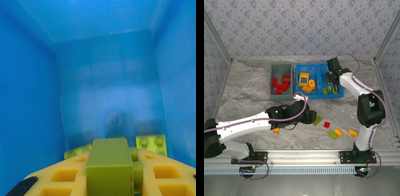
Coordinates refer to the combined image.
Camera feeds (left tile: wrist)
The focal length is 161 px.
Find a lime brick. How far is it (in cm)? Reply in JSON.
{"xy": [108, 163], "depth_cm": 6.3}
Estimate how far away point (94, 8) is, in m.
0.151
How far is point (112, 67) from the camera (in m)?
0.201
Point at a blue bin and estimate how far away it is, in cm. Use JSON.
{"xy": [21, 101], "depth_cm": 12.0}
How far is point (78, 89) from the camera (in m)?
0.199
